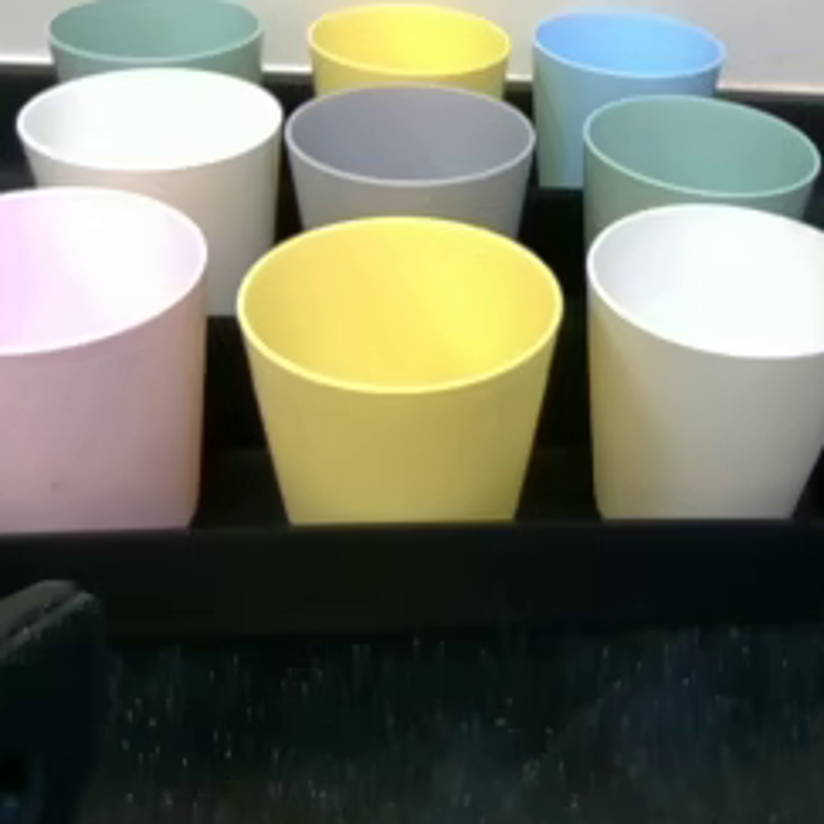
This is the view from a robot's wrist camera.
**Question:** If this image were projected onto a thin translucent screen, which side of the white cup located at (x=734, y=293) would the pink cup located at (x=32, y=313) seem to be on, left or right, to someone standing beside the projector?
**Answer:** left

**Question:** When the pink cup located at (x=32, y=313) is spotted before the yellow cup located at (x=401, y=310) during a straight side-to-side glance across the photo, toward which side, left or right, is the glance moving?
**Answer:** right

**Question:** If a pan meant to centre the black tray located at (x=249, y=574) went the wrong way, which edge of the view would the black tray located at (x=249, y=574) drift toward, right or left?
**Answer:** left

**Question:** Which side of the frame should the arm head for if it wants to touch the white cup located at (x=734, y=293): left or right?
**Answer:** right

